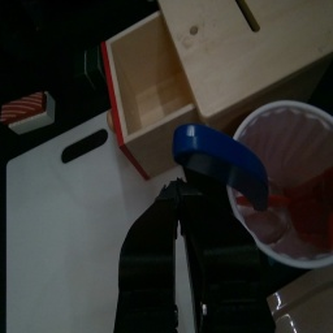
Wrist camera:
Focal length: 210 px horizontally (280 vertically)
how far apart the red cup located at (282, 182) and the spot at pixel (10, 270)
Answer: Approx. 400 mm
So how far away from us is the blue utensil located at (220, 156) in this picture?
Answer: Approx. 132 mm
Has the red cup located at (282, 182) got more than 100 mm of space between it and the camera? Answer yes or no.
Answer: Yes
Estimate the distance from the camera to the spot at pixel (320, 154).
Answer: Approx. 193 mm
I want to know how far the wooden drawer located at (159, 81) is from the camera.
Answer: Approx. 342 mm
